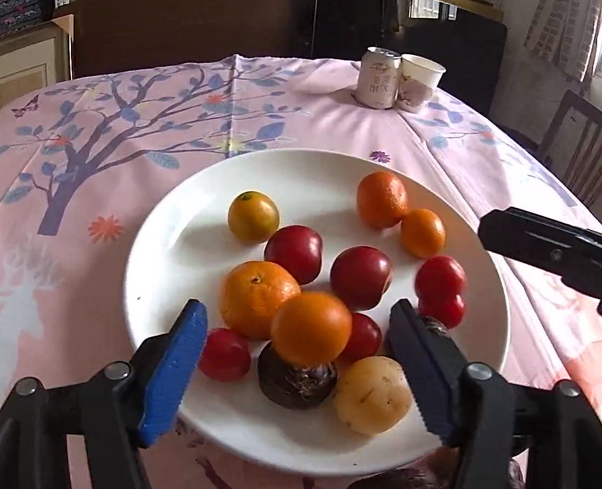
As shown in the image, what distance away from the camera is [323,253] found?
25.3cm

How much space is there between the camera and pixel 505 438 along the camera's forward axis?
0.051 metres

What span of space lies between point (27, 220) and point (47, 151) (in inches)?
5.29

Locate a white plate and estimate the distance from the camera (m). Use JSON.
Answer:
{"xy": [156, 255], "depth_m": 0.208}

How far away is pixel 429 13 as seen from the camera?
102.8cm

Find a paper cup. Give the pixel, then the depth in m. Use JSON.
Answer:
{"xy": [422, 82], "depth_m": 0.450}

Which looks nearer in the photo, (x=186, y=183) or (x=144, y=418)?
(x=144, y=418)

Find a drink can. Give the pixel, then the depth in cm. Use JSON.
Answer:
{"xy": [377, 76], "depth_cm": 44.8}

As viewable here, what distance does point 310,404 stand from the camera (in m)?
0.159

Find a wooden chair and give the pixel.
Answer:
[595, 157]

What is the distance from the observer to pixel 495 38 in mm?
1131

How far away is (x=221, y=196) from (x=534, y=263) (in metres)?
0.222

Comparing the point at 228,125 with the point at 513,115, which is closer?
the point at 228,125

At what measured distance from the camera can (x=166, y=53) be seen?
3.095 ft

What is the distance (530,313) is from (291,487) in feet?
0.759

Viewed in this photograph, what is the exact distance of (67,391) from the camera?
0.067 m

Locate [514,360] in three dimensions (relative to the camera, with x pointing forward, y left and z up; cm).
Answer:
(20.3, -16.0, -9.0)

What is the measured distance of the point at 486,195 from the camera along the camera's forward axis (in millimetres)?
346

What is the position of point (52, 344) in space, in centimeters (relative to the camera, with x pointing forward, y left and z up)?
(17.1, 16.6, -7.1)

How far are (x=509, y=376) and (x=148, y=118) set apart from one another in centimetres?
48.7

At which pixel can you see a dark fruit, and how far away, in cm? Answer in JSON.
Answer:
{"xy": [297, 378], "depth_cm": 15.9}

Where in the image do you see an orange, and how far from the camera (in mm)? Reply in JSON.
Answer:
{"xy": [311, 328], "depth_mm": 140}

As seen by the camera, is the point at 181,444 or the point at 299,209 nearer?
the point at 181,444
